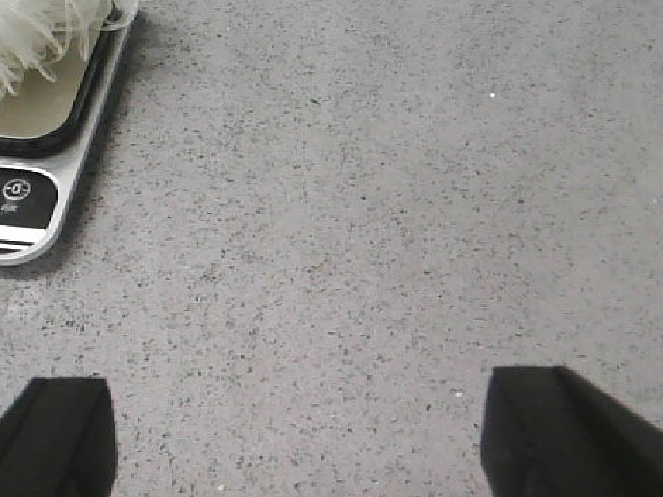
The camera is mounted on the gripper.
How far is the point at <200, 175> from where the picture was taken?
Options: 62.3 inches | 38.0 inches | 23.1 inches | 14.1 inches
14.1 inches

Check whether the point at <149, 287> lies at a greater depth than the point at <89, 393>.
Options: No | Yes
Yes

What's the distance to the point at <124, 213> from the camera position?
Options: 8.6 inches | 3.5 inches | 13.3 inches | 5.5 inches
13.3 inches

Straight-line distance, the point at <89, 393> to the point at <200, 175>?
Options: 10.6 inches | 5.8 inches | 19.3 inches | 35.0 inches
10.6 inches

